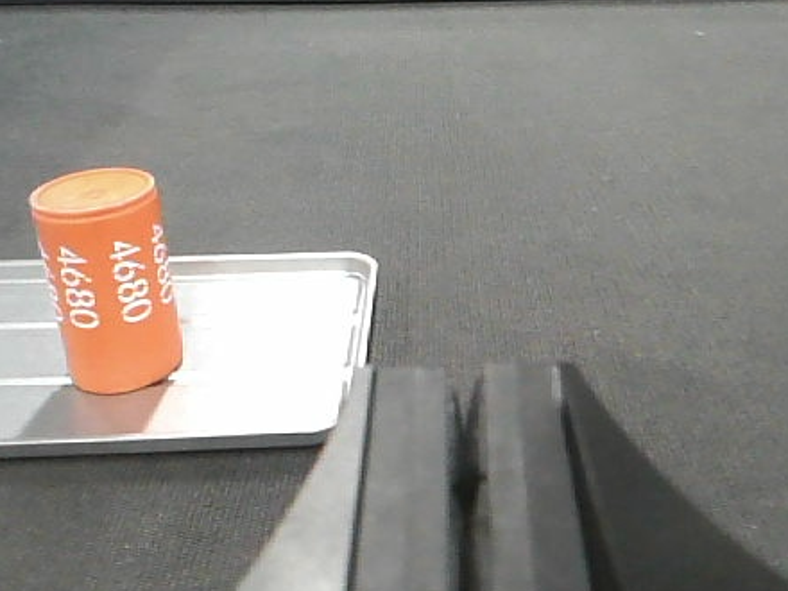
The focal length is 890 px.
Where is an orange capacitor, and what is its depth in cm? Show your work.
Location: (99, 222)
Edge pixels: (88, 171), (136, 390)
Span in the image = √((136 - 88)² + (390 - 171)²) = 224 px
Real span ≈ 9.1 cm
Distance = focal length · real span / span in the image = 890 · 9.1 / 224 = 36.2 cm
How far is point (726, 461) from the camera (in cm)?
31.8
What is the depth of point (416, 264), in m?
0.458
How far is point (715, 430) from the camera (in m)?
0.333
